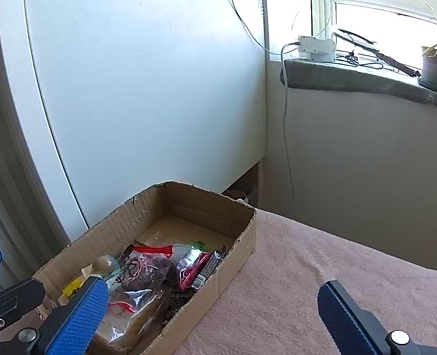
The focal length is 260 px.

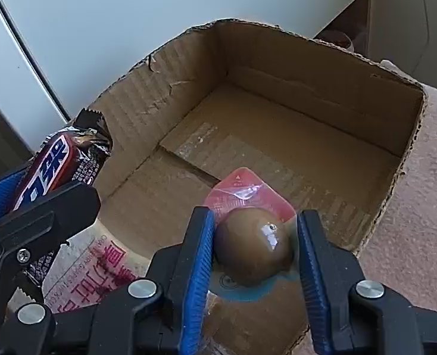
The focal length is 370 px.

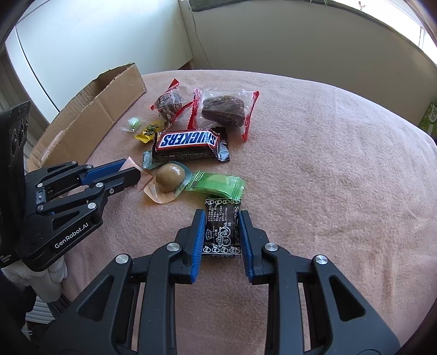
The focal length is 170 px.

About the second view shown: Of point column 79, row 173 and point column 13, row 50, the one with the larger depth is point column 13, row 50.
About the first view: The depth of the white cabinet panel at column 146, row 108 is 42.6 cm.
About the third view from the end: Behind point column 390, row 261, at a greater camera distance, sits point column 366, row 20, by 72.2 cm.
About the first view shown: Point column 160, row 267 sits 25.4 cm from the camera.
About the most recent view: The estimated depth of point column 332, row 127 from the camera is 16.0 cm.
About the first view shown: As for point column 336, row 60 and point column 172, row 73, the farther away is point column 336, row 60.
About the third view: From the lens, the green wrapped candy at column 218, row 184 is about 13.9 cm away.
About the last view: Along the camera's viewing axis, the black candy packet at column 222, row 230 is 11.2 cm out.
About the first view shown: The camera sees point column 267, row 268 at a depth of 31.3 cm.
